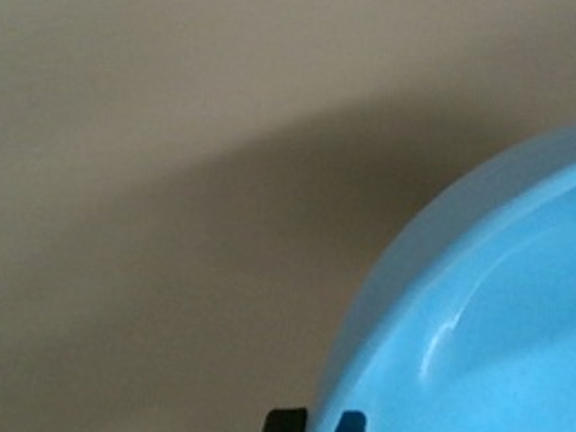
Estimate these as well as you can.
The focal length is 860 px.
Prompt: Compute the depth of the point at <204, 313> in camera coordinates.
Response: Close to 23.2 centimeters.

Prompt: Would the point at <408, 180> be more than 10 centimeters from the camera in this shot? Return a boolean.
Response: true

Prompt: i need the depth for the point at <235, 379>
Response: 24.0 centimeters or so.

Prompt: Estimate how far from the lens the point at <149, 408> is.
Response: 24.0 centimeters or so.

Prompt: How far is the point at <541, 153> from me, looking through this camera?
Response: The camera is 12.6 centimeters from the point at <541, 153>.

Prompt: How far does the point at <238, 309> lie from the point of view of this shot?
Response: Estimated at 23.3 centimeters.

